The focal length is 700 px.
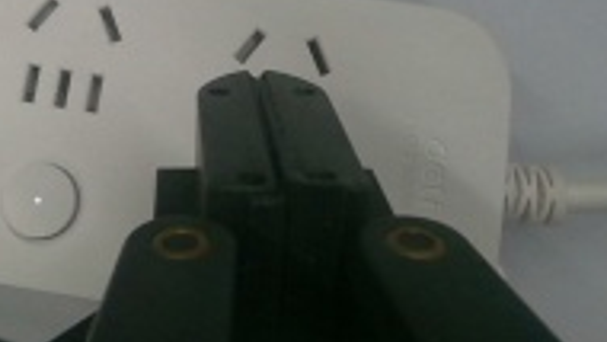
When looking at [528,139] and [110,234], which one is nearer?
[110,234]

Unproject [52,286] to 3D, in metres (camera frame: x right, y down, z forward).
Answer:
(-0.047, 0.022, 0.129)

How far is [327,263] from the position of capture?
0.076 m

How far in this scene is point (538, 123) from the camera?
0.180 meters

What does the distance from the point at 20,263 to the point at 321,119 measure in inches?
2.87

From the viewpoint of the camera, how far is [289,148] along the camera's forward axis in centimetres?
8.1

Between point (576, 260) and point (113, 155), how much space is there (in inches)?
4.44

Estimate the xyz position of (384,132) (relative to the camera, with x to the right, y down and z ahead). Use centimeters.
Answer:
(1.5, -0.8, 14.1)

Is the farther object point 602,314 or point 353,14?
point 602,314

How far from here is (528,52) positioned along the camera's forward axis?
0.594 feet

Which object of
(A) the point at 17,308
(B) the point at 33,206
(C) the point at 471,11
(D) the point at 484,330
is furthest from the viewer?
(C) the point at 471,11

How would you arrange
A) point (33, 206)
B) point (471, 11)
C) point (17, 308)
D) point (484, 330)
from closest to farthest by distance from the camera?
point (484, 330) < point (33, 206) < point (17, 308) < point (471, 11)

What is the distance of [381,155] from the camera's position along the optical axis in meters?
0.140

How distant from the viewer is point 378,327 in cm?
6.8

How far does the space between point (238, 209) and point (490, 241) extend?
0.082 metres

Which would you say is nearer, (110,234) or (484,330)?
(484,330)

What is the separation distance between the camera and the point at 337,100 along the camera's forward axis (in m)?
0.140

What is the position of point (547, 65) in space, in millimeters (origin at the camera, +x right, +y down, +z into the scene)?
(59, -27, 182)

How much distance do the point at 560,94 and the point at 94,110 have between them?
0.375 ft

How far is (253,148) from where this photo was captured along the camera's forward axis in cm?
8.1

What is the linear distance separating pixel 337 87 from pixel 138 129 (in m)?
0.040

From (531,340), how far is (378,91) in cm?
8.5

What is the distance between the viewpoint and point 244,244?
7.5 centimetres
